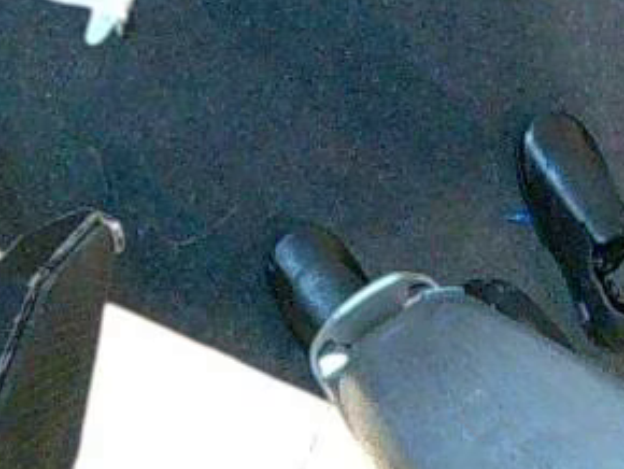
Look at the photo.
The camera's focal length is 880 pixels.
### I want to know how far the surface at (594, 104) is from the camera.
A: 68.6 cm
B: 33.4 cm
A

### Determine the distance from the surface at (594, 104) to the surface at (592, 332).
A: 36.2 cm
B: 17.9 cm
B

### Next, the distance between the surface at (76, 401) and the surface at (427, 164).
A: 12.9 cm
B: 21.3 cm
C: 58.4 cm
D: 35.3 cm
C

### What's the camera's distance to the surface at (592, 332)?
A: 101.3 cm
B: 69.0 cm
B

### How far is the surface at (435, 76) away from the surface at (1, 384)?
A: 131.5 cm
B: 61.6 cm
B

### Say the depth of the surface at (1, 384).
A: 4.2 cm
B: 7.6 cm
B

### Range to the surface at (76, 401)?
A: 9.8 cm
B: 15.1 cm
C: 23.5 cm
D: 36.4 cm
A

